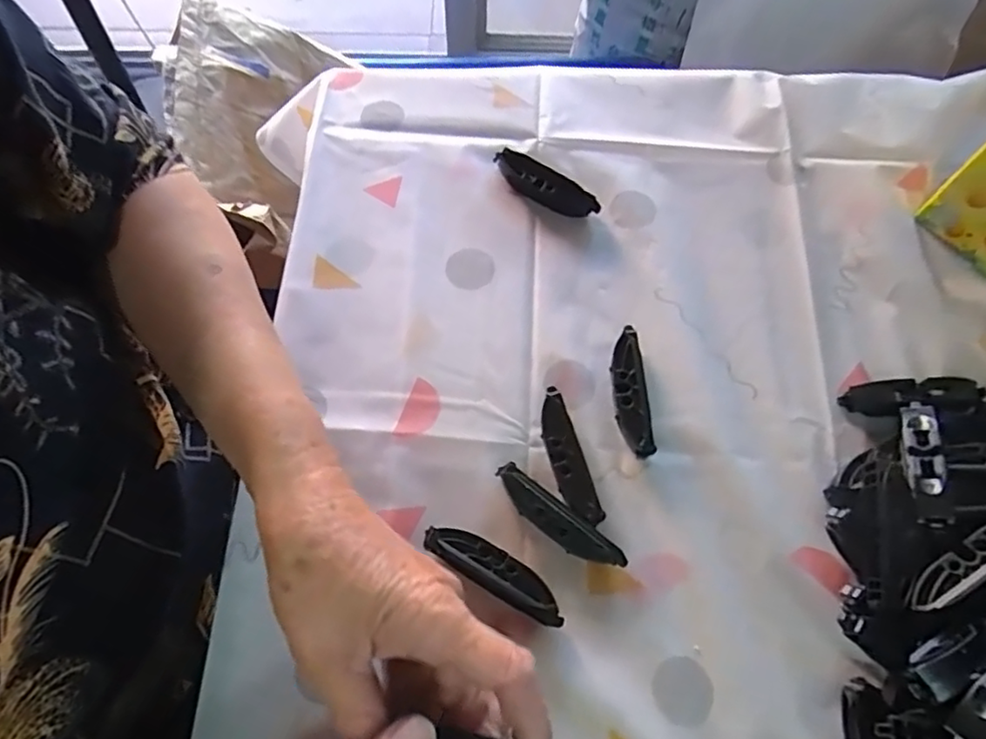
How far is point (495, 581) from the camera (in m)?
0.317
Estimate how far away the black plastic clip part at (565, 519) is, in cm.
33.4
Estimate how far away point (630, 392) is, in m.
0.356
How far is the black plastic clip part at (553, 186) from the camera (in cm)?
42.8
